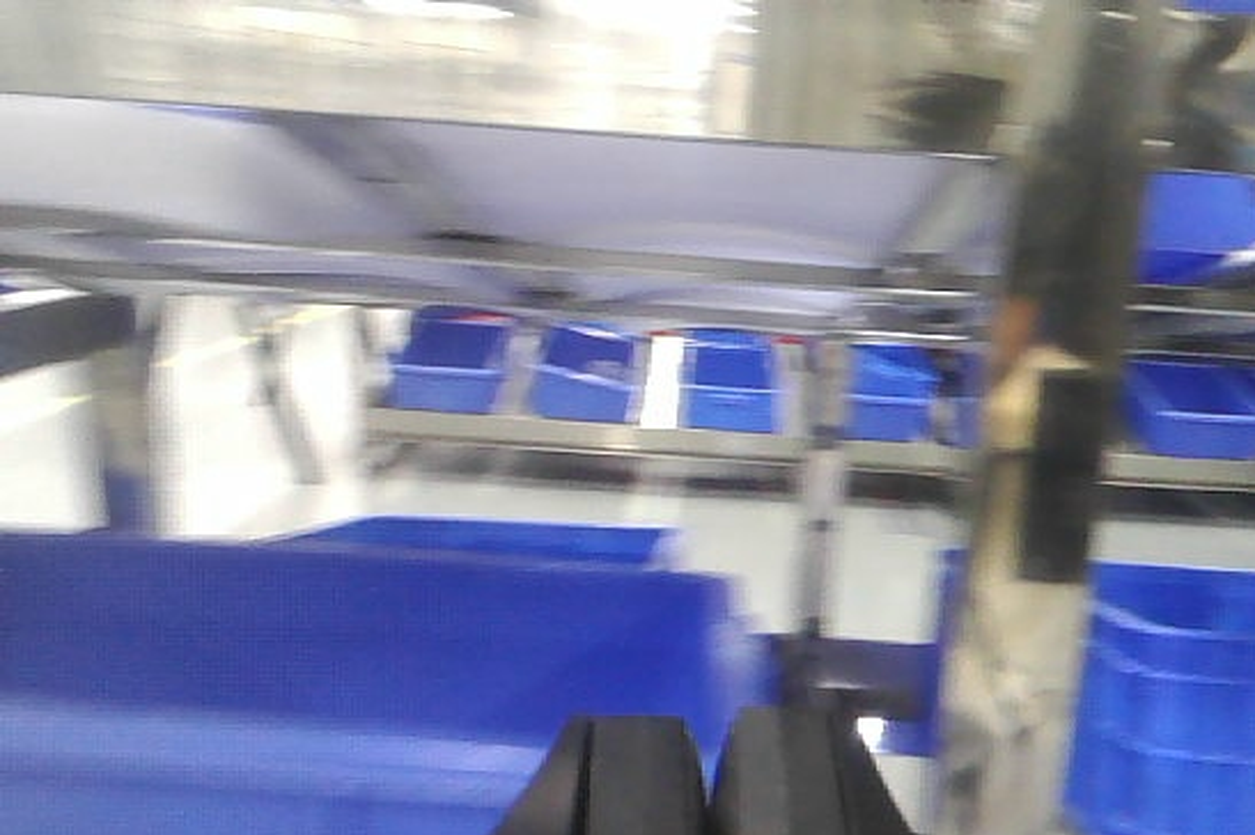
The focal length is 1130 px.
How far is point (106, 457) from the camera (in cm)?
100.4
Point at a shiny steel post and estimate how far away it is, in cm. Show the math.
Location: (1058, 333)
Edges: (978, 475), (1096, 491)
Apparent span = √((1096 - 978)² + (491 - 475)²) = 119 px
Actual span ≈ 3.3 cm
Distance from the camera = focal length · actual span / apparent span = 1130 · 3.3 / 119 = 31.3 cm
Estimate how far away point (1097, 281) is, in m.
0.30
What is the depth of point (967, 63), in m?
0.28
